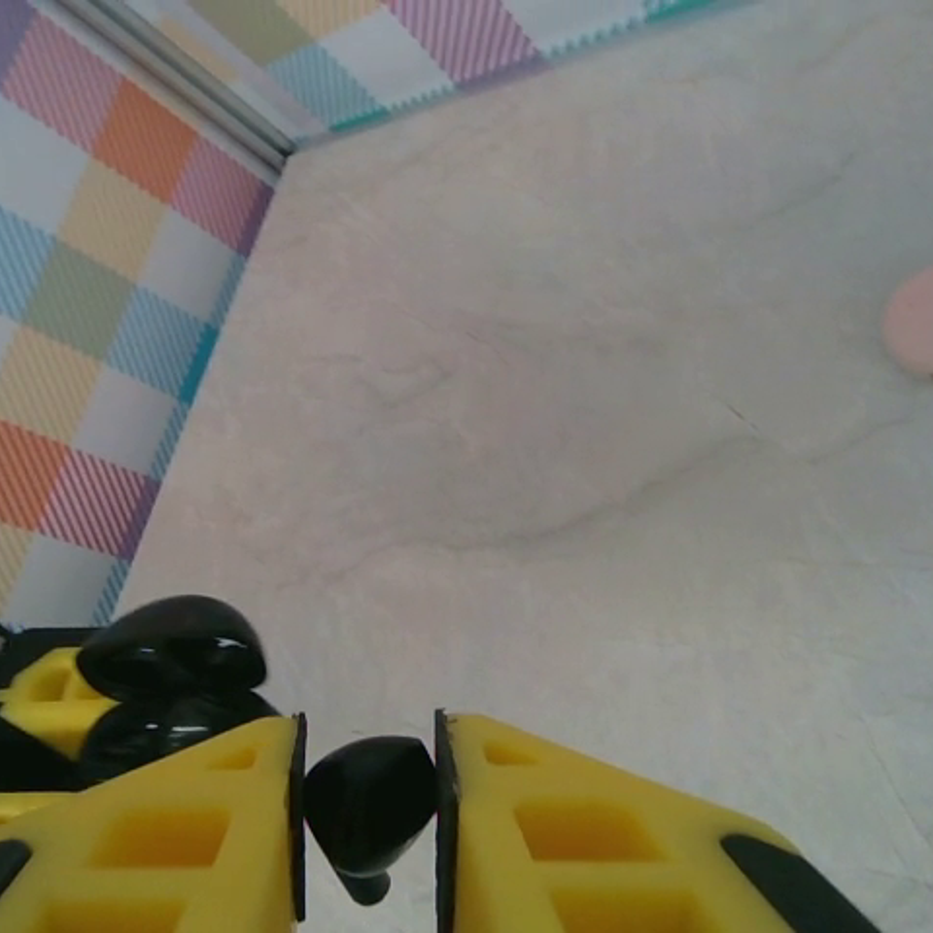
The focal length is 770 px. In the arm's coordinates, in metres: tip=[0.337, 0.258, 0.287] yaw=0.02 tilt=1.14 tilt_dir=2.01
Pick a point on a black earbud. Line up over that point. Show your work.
Black earbud: at (370, 807)
Where the gripper would land: (370, 757)
Offset right in the image: about 0.001 m
Offset up in the image: about -0.006 m
Image right, in the arm's axes = (cos(yaw), sin(yaw)) = (cos(0.02), sin(0.02)) = (1.000, 0.020)
Image up, in the arm's axes = (-sin(yaw), cos(yaw)) = (-0.020, 1.000)
Move = offset right * image right + offset up * image up = 0.001 * (1.000, 0.020) + (-0.006) * (-0.020, 1.000) = (0.001, -0.006) m
Goal = tip + move = (0.337, 0.258) + (0.001, -0.006) = (0.338, 0.252) m
Distance to move = sqrt(0.001^2 + (-0.006)^2) = 0.006 m
Lined up before moving (within 0.02 m)? 0.006 < 0.02, so yes
